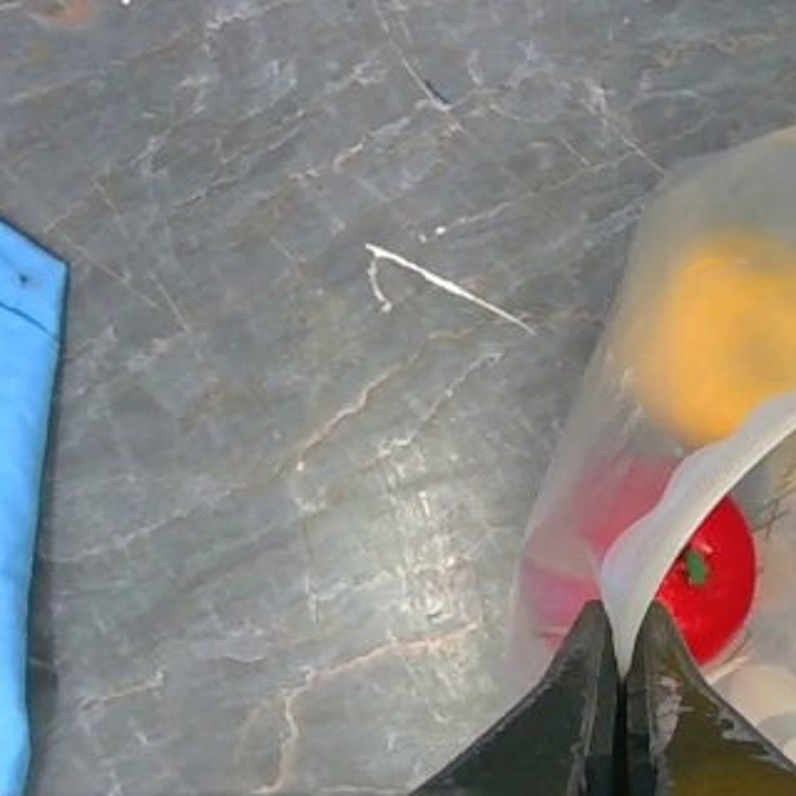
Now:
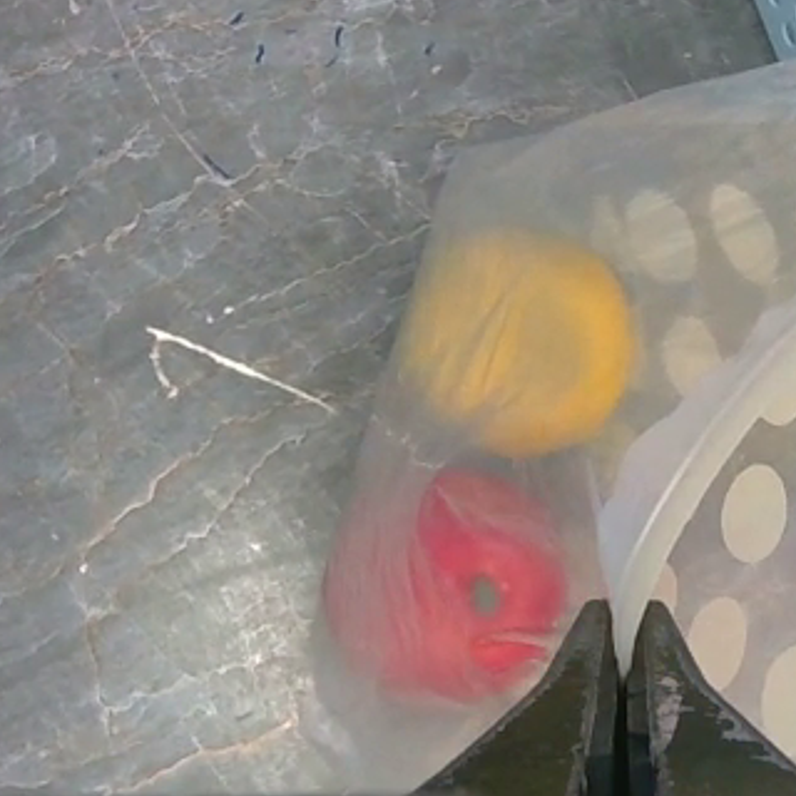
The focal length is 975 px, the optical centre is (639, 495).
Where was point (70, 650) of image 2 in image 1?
[286, 540]
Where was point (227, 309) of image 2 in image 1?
[439, 229]
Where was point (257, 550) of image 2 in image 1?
[454, 460]
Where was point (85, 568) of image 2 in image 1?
[302, 466]
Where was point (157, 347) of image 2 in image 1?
[375, 263]
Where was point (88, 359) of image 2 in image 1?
[313, 272]
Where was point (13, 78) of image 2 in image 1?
[262, 7]
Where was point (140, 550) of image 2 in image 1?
[350, 453]
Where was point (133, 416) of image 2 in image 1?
[350, 328]
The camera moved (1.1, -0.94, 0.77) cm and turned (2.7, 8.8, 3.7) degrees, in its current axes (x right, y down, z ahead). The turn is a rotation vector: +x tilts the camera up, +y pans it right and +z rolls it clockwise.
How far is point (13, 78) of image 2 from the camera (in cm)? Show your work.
In image 1: (262, 7)
Lens distortion: too large to triangulate
Depth: about 32.3 cm
